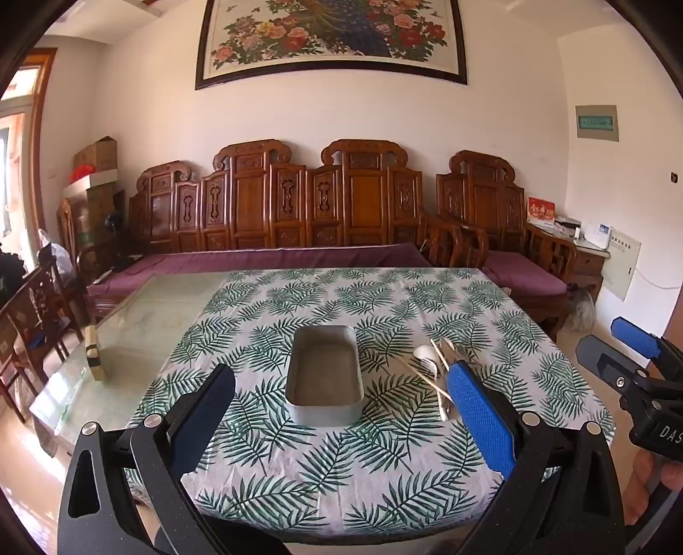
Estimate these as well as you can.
Q1. How far off is the point at (306, 128) from whoever took this picture? Say it as you would aloud.
A1. fifty-four inches

Q2. Could you check if the point at (201, 424) is closer to the camera than 1.5 inches? Write 1 for yes and 0 for no.
A2. 0

Q3. The point at (432, 362) closer than the point at (246, 447)? Write 1 for yes and 0 for no.
A3. 0

Q4. How far is the point at (343, 227) away from the point at (201, 424)? Say it as you would aloud.
A4. fifty-nine inches

Q5. whats closer to the camera the point at (173, 396) or the point at (343, 227)
A5. the point at (173, 396)

